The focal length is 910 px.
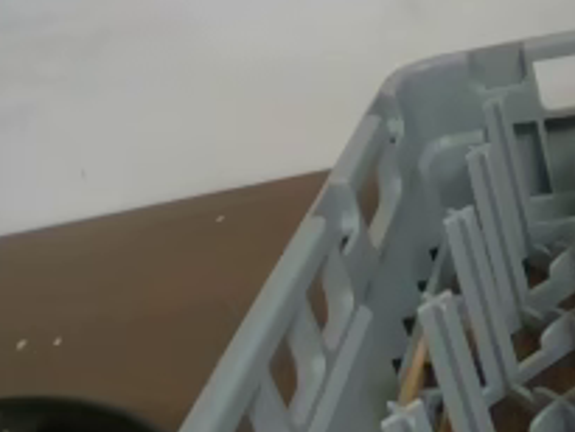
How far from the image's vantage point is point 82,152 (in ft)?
2.324

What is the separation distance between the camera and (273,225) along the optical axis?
61.3cm

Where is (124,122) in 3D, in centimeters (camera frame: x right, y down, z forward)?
(-11.1, -6.7, 68.9)

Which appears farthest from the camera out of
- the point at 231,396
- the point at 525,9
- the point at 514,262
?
the point at 525,9

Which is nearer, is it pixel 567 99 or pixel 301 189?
pixel 567 99

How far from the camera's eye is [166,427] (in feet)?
1.473

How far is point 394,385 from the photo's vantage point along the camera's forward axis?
37.6 centimetres

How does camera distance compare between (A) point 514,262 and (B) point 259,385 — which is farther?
(A) point 514,262

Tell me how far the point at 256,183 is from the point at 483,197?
32.4cm

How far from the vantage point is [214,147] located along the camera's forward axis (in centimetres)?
68.3

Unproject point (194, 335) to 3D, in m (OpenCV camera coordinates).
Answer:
(-0.048, 0.066, 0.520)

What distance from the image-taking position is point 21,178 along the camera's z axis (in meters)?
0.731

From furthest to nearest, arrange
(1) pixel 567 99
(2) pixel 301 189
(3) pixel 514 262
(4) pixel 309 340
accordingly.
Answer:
(2) pixel 301 189
(1) pixel 567 99
(3) pixel 514 262
(4) pixel 309 340

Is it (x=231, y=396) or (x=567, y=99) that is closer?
(x=231, y=396)

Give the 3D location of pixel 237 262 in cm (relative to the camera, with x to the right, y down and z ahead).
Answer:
(-2.8, 2.9, 58.3)

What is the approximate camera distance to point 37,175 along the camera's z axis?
726 mm

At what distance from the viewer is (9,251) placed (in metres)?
0.723

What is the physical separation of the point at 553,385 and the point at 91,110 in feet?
1.435

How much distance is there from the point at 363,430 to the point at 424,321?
0.073m

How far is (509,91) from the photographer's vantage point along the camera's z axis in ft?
1.538

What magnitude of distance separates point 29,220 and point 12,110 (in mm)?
89

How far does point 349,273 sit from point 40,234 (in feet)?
1.417

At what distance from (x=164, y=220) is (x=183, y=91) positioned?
9.3 centimetres
